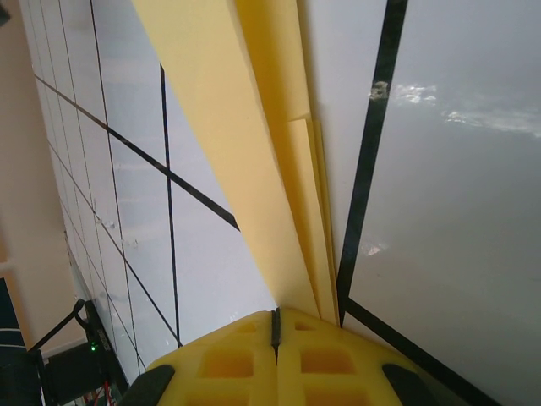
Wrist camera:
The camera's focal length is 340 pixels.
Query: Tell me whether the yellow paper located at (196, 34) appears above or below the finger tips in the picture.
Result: In the picture, the yellow paper located at (196, 34) is above the finger tips.
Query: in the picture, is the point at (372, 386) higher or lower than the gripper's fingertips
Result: In the picture, the point at (372, 386) appears lower than the gripper's fingertips.
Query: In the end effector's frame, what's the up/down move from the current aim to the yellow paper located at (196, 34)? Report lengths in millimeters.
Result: In the tool frame, the up-or-down offset from the tool line to the yellow paper located at (196, 34) is 74 millimetres up.
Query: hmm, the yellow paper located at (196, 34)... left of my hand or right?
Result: From the hand's current position, the yellow paper located at (196, 34) is to the left.
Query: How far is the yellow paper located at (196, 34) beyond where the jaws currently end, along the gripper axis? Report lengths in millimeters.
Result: Measured along the approach axis, the fingertips are short of the yellow paper located at (196, 34) by 28 millimetres.
